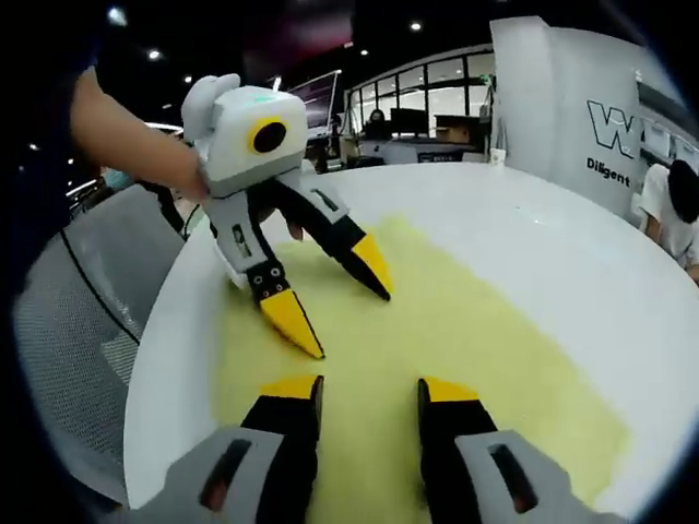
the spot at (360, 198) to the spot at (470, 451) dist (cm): 41.3
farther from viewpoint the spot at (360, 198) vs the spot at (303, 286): spot at (360, 198)
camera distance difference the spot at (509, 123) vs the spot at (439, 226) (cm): 140.7
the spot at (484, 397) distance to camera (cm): 10.3
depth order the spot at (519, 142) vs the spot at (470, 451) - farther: spot at (519, 142)
